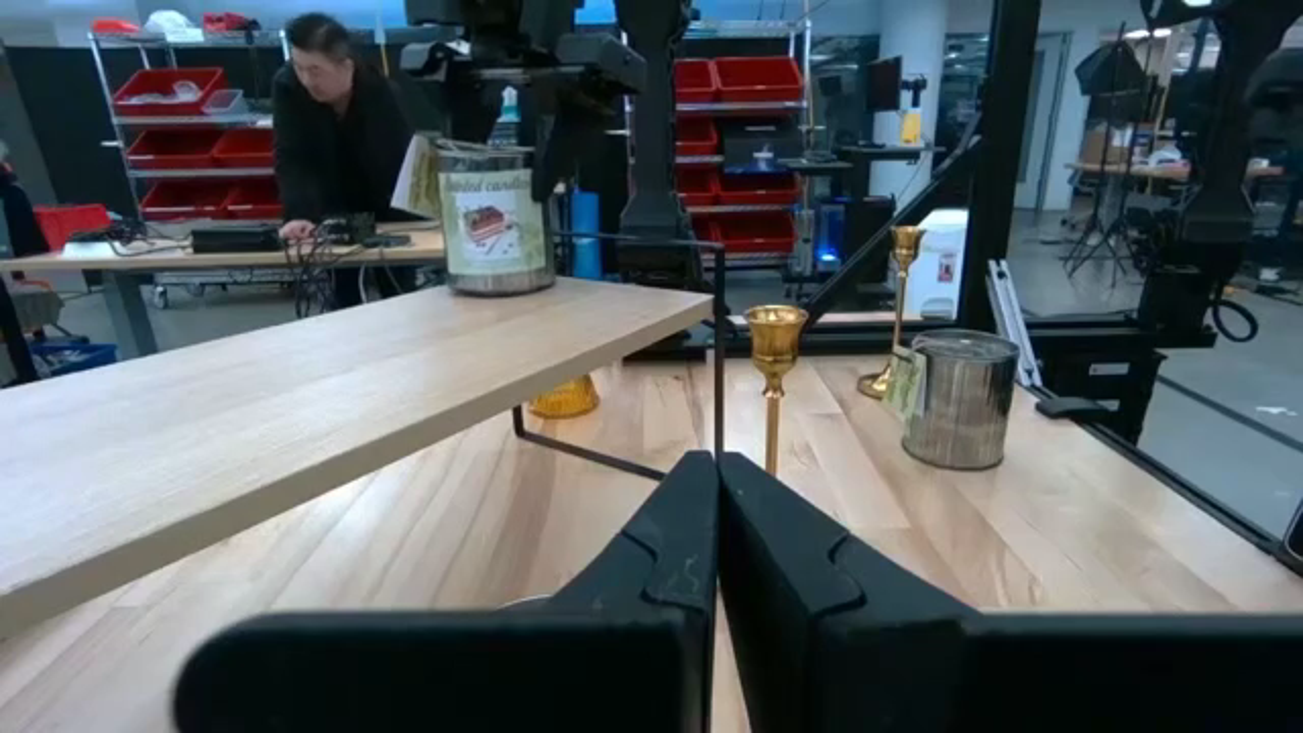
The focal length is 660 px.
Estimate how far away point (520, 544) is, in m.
0.42
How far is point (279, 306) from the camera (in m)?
3.82
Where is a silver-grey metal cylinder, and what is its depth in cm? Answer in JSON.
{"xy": [957, 426], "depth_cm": 49.7}
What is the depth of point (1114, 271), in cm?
347.6
